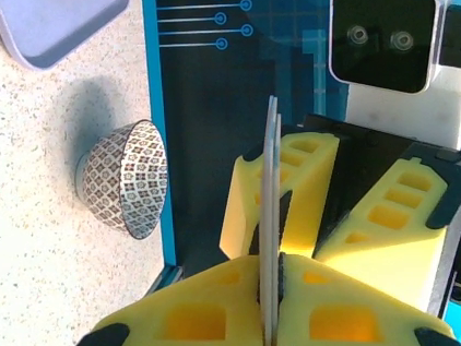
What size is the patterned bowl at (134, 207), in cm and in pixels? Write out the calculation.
Physical size ≈ 9.2 cm
Opposite edges: (121, 129), (121, 229)
Apparent size = 229 - 129 = 100 px
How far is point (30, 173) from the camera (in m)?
0.346
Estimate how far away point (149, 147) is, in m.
0.463
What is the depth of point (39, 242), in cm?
35.8
